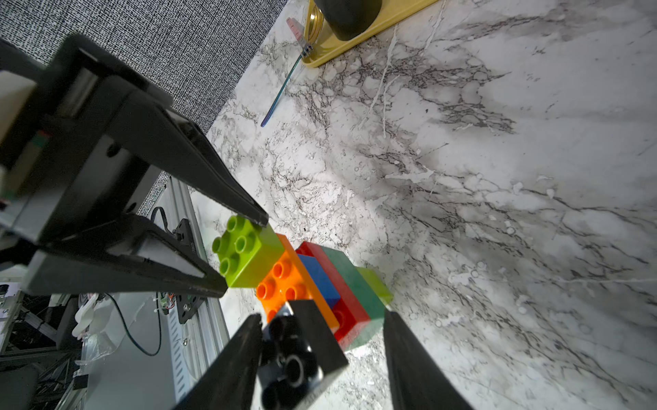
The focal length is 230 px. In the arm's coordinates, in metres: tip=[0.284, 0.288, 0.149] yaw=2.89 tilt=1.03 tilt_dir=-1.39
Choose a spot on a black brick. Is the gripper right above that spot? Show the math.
Black brick: pixel (302, 354)
Going straight down, the gripper lands at: (322, 329)
Offset right in the picture ≈ -0.003 m
Offset up in the picture ≈ -0.008 m
Picture right, in the arm's axes = (cos(yaw), sin(yaw)) = (cos(2.89), sin(2.89)) = (-0.969, 0.249)
Picture up, in the arm's axes = (-sin(yaw), cos(yaw)) = (-0.249, -0.969)
Move = offset right × picture right + offset up × picture up = -0.003 × (-0.969, 0.249) + (-0.008) × (-0.249, -0.969) = (0.005, 0.007) m
Goal = tip + move = (0.284, 0.288) + (0.005, 0.007) = (0.289, 0.295) m
Distance to move = √(0.005² + 0.007²) = 0.009 m
Lined up (within 0.02 m)? 0.009 < 0.02, so yes
